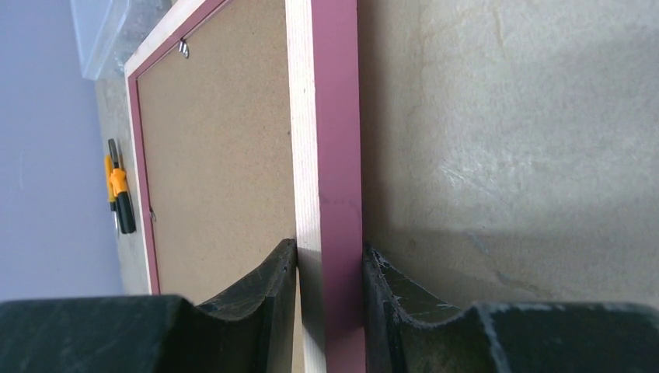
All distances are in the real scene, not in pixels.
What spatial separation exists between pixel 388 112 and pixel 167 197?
0.27 m

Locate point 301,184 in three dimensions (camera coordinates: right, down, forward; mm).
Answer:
(-12, -2, 124)

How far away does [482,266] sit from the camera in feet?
0.38

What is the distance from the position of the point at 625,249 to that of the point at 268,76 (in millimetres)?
160

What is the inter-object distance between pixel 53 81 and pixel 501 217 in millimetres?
732

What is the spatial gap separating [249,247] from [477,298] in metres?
0.14

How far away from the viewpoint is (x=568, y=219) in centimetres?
9.5

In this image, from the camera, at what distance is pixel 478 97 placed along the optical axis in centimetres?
11.0

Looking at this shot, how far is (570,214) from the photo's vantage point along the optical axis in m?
0.10

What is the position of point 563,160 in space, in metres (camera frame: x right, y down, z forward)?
(0.064, -0.009, 0.095)

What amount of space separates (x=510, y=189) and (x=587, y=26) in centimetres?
4.8

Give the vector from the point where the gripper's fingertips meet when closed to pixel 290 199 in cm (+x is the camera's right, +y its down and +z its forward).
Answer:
(-2.1, -2.2, 2.3)

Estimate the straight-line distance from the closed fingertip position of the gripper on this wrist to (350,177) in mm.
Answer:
41

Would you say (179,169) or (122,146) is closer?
(179,169)

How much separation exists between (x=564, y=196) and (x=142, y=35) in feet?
1.18

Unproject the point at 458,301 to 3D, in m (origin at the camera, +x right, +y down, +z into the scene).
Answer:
(0.045, 0.041, 0.124)

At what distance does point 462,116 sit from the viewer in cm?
11.4

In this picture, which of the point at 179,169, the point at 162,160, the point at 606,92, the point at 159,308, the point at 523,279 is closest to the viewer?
the point at 159,308

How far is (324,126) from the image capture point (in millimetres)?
116

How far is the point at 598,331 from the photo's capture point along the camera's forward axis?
1.26 inches

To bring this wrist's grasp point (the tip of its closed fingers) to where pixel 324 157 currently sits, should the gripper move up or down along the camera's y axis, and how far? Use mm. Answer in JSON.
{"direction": "up", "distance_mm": 38}

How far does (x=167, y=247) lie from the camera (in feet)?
1.13

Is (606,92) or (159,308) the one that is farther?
(606,92)

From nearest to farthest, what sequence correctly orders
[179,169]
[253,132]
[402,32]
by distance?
[402,32] → [253,132] → [179,169]

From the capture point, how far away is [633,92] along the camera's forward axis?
8.2cm

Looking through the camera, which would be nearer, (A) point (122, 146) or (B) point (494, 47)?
(B) point (494, 47)

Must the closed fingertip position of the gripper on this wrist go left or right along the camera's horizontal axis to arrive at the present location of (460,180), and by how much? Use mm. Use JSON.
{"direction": "right", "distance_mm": 45}
